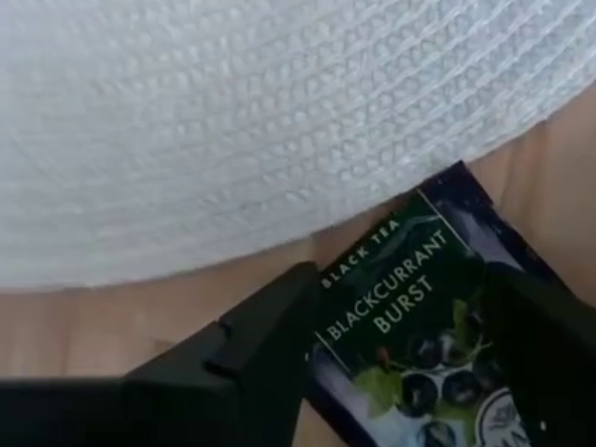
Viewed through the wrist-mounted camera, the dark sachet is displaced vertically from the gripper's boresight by 1.8 cm down.
